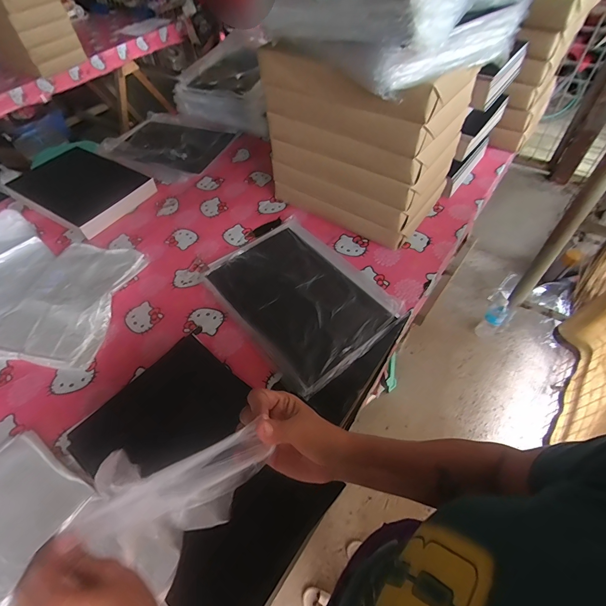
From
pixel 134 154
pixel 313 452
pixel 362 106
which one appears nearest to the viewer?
pixel 313 452

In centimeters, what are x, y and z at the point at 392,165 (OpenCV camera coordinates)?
(18.5, -28.3, 70.7)

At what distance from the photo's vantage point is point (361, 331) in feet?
2.338

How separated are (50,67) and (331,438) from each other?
2447 millimetres

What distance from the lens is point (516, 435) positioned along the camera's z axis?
1549 millimetres

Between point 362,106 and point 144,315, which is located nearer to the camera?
point 362,106

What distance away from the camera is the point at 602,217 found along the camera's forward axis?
1.942 m

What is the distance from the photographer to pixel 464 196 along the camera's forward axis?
1.014m

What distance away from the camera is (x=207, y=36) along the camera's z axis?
7.326ft

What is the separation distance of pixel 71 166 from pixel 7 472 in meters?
1.112

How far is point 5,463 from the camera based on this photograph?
58.9cm

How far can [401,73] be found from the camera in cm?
54.0

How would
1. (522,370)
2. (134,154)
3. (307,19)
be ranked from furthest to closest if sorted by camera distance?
(522,370), (134,154), (307,19)

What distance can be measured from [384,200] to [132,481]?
705 millimetres

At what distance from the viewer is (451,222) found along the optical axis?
930 mm

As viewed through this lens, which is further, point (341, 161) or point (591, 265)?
point (591, 265)

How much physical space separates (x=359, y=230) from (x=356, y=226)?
0.50 inches

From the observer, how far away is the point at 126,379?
691mm

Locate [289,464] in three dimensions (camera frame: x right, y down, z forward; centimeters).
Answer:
(-1.4, 17.5, 37.0)

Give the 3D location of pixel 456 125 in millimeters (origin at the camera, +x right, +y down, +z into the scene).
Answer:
(364, -422, 813)

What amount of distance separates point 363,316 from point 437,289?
3.513 feet

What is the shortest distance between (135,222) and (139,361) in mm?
470

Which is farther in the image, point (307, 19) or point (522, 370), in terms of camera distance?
point (522, 370)
